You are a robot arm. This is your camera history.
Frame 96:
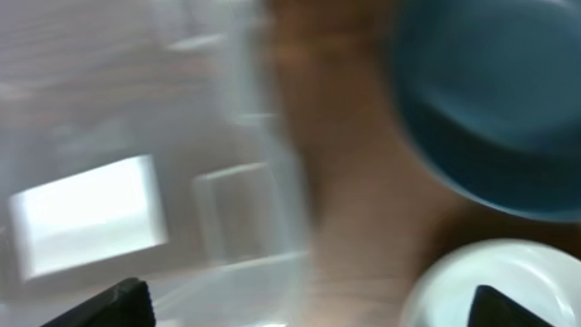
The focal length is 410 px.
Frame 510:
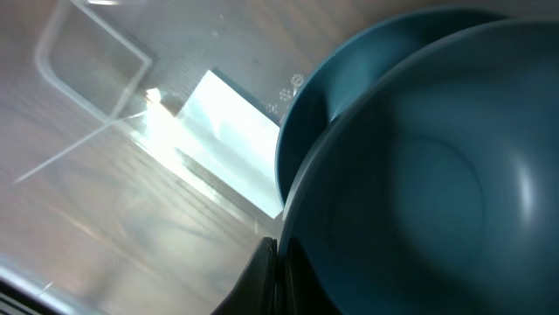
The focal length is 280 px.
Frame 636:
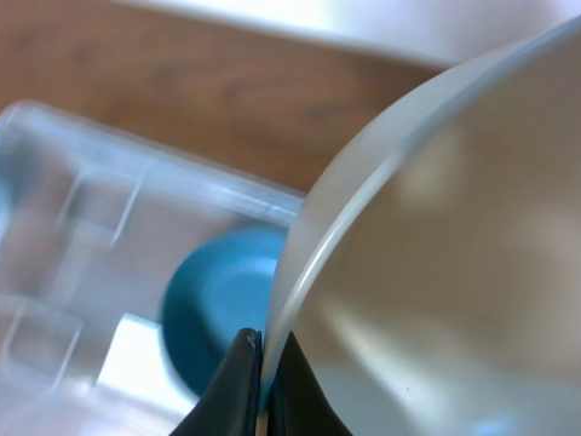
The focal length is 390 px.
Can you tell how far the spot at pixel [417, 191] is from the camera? about 5.2 inches
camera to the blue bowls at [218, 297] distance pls about 16.0 inches
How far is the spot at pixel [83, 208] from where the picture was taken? about 17.7 inches
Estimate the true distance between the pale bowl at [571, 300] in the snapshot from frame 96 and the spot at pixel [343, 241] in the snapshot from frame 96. about 5.7 inches
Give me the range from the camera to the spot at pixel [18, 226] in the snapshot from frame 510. about 11.6 inches
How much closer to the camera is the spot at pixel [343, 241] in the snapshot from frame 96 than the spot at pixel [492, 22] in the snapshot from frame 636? 4.2 inches
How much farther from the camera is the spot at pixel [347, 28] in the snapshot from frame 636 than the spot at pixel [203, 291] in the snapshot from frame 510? 6.0 inches
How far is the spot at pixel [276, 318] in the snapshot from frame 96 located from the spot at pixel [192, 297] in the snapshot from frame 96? about 2.5 inches
